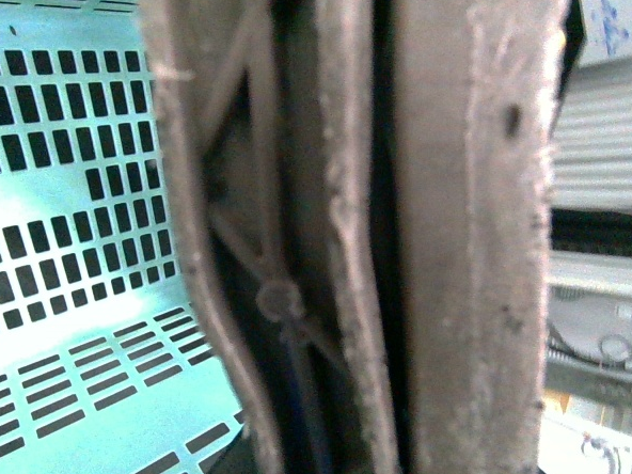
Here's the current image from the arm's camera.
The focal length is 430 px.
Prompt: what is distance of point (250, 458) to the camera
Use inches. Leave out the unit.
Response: 2.3

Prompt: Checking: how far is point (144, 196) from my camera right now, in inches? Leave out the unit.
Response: 5.3

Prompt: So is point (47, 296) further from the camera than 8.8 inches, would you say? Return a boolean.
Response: false

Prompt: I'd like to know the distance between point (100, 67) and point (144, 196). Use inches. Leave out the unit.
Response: 1.5

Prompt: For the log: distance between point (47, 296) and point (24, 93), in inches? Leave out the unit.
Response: 2.2

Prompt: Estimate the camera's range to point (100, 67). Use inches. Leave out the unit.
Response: 4.7

